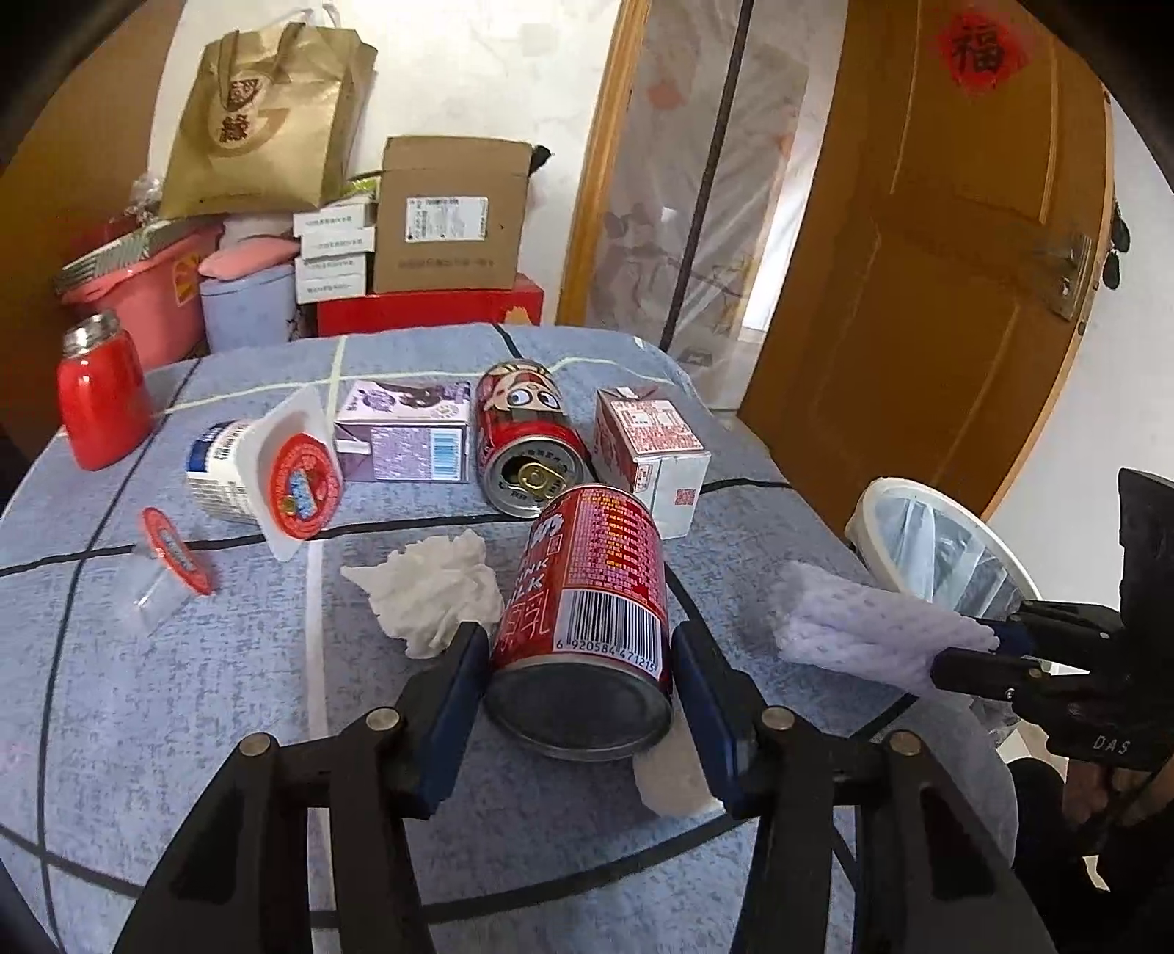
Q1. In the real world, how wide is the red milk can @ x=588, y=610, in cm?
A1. 4.5 cm

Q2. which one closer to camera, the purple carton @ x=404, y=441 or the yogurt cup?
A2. the yogurt cup

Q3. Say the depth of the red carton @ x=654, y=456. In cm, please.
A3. 19.2 cm

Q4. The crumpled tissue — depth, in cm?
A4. 14.6 cm

